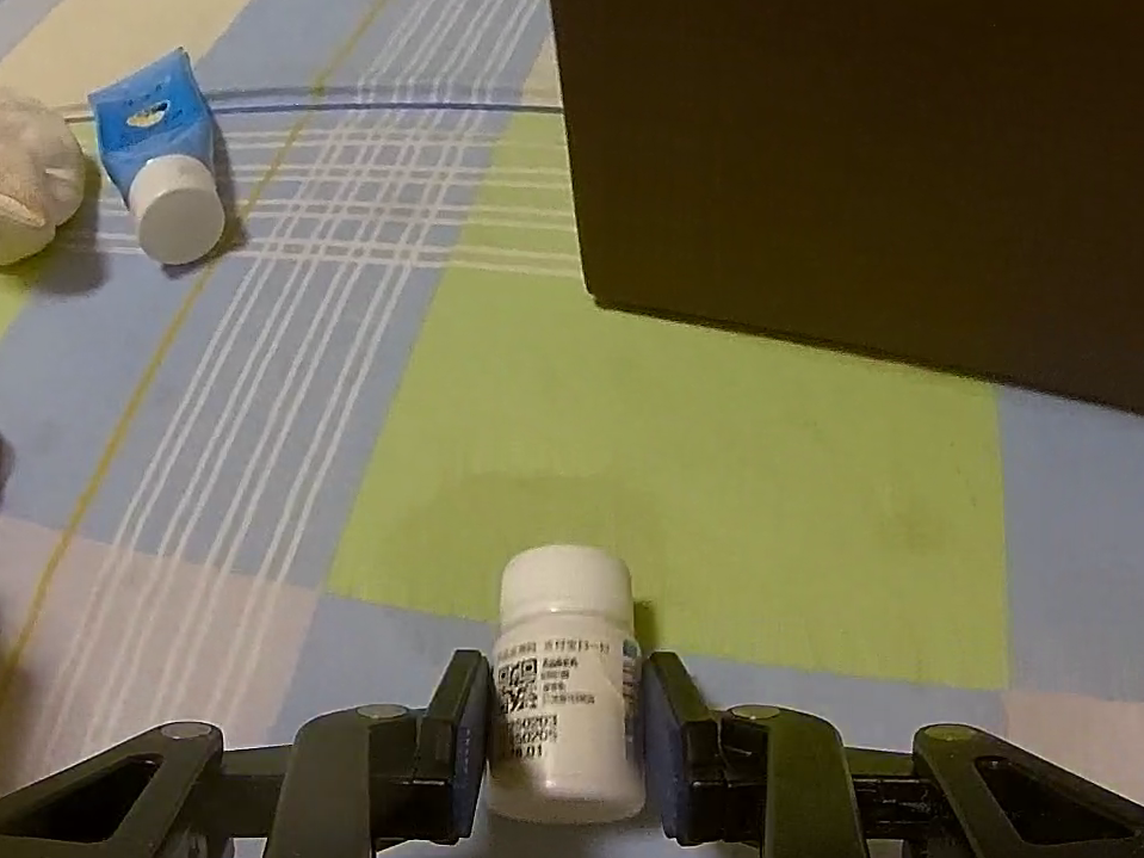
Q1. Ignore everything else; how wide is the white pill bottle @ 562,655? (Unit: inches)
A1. 0.9 in

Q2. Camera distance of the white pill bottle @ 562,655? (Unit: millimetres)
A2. 134 mm

